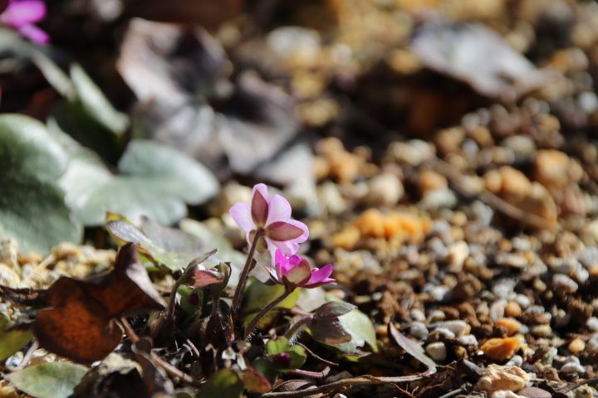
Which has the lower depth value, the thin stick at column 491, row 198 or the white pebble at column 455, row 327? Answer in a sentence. Checking the thin stick at column 491, row 198 against the white pebble at column 455, row 327, the one with less depth is the white pebble.
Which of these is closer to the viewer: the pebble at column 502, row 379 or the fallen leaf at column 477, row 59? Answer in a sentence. Between the pebble at column 502, row 379 and the fallen leaf at column 477, row 59, the lens is nearest to the pebble.
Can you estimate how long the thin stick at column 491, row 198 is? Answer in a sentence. Lengthwise, the thin stick at column 491, row 198 comes in at around 3.8cm.
